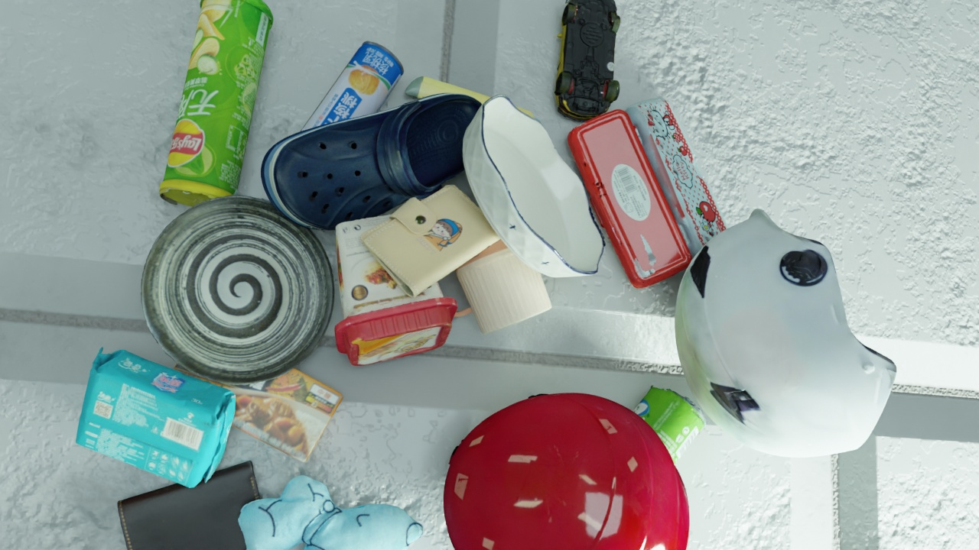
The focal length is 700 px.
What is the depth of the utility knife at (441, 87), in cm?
78.9
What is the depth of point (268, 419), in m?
0.674
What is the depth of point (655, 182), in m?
0.777
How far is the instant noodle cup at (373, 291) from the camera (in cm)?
69.4
